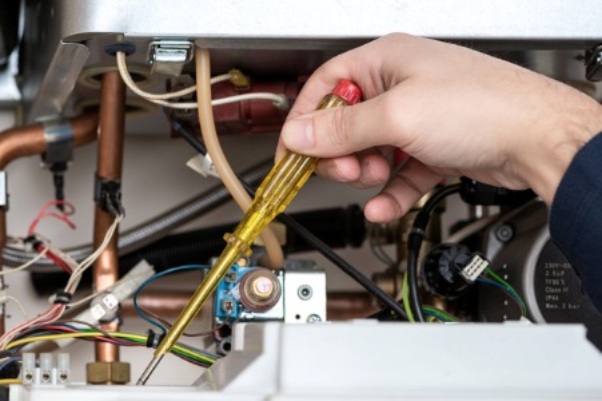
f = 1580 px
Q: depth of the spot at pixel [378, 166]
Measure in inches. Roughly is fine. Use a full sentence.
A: The camera sees the spot at pixel [378, 166] at a depth of 36 in.
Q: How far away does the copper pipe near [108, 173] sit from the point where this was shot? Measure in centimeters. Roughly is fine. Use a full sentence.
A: The camera is separated from the copper pipe near [108, 173] by 101 cm.
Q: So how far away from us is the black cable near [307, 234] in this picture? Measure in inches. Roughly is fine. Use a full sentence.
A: Measured from the camera, the black cable near [307, 234] is 38 in away.
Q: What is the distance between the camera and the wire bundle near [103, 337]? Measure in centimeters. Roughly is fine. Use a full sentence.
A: The wire bundle near [103, 337] is at a depth of 94 cm.
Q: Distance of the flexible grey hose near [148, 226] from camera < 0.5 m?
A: No
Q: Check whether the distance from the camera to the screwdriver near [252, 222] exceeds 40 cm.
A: Yes
